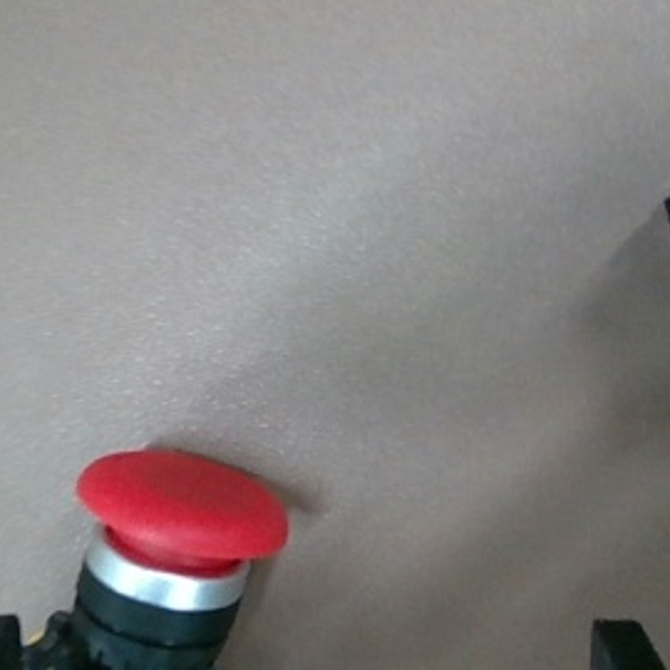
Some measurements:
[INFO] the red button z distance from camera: 6.6 inches
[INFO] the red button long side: 1.4 inches
